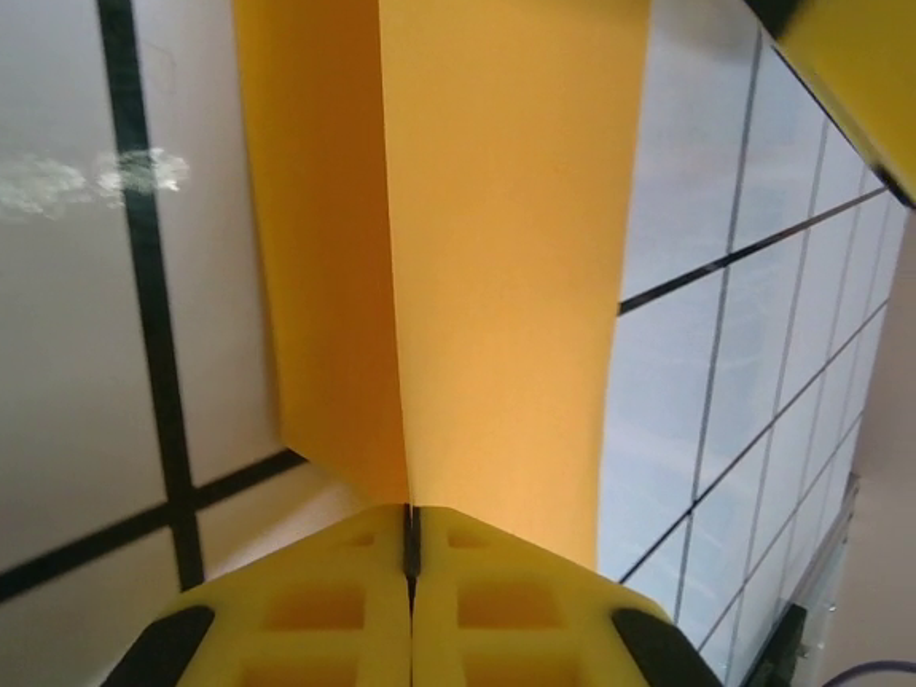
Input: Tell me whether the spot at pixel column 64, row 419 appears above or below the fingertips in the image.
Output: above
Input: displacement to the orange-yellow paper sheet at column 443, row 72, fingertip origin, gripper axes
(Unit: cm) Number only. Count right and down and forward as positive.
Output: +0.5, -6.2, +3.4
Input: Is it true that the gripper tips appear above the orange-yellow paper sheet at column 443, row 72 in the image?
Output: no
